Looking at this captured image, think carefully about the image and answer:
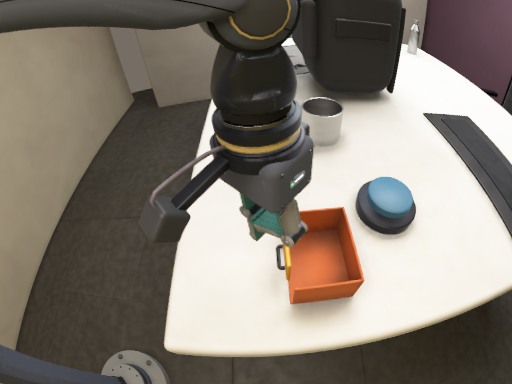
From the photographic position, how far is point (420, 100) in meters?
0.75

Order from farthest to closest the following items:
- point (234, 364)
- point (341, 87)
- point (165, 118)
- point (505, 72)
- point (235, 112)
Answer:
point (165, 118) > point (505, 72) > point (234, 364) > point (341, 87) > point (235, 112)

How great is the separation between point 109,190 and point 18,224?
0.77 metres

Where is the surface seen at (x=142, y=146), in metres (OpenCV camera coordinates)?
(-1.016, -0.407, 2.026)

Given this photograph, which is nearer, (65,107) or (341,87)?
(341,87)

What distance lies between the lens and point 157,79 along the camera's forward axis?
89.68 inches

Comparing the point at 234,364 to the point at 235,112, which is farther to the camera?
the point at 234,364

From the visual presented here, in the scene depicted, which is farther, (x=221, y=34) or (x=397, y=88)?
(x=397, y=88)

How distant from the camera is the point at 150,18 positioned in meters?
0.08

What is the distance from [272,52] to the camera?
12.0 cm

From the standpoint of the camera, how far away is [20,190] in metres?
1.13

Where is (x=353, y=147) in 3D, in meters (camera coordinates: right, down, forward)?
(0.245, -0.112, 0.581)

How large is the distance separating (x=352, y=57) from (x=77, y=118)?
2224 mm

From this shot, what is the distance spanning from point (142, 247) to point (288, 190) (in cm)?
135.8

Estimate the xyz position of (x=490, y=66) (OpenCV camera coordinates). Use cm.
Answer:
(185.7, -99.4, 113.3)

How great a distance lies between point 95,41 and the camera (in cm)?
185.9

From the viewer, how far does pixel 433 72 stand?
98.3 centimetres

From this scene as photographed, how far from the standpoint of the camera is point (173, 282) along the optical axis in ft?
1.27

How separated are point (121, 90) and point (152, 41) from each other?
0.84 m

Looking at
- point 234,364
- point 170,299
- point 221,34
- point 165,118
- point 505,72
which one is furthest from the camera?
point 165,118

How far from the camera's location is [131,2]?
71mm

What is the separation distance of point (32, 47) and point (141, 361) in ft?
7.19

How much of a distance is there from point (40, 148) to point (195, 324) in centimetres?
188.3
